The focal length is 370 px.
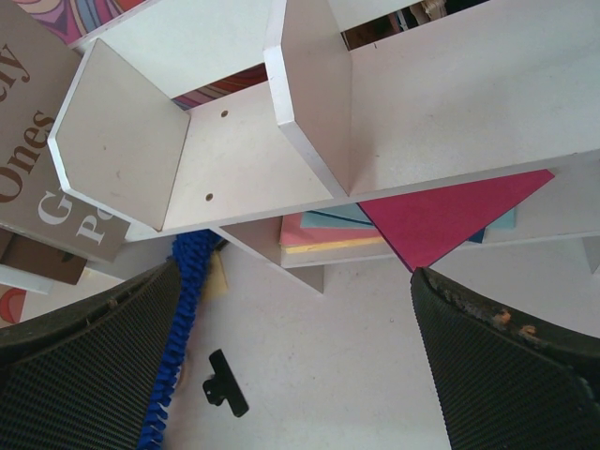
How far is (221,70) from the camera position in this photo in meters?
0.342

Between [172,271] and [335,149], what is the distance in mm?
148

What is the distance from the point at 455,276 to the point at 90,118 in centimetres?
41.9

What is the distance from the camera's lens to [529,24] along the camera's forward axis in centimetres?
25.5

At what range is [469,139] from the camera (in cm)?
24.3

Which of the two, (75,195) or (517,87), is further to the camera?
(75,195)

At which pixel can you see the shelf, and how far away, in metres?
[253,150], 0.334 metres

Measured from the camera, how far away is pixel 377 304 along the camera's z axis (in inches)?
19.03

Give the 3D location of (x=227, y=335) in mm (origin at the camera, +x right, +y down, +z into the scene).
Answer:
(-110, 163, 568)

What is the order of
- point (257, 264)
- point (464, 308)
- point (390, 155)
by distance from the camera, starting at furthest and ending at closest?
point (257, 264), point (390, 155), point (464, 308)

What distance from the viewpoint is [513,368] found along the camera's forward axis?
80 mm

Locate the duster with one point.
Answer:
(180, 328)

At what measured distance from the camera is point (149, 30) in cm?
30.4

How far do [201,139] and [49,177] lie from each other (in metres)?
0.138

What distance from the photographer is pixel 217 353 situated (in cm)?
56.0

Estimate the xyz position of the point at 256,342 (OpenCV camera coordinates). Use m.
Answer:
(-0.062, 0.166, 0.540)

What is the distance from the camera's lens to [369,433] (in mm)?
426

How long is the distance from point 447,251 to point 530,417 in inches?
10.84
